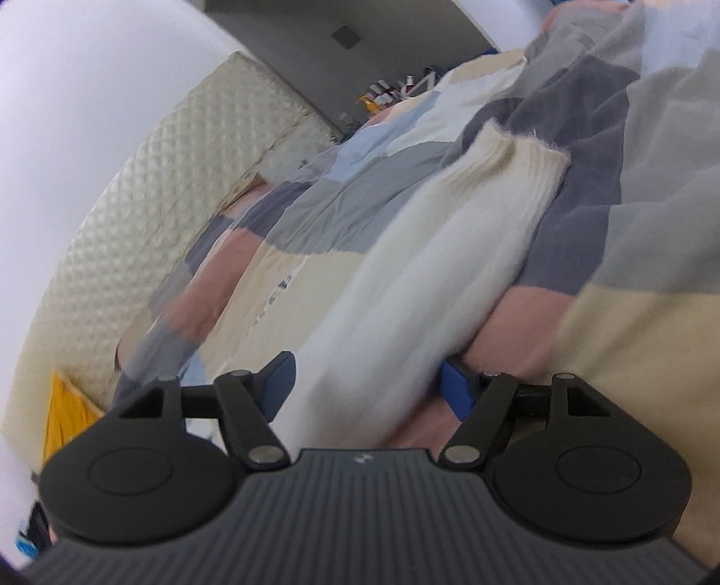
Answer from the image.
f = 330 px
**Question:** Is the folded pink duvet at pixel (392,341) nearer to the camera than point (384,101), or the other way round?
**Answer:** Not in view

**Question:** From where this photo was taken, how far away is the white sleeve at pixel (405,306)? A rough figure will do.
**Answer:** 6 inches

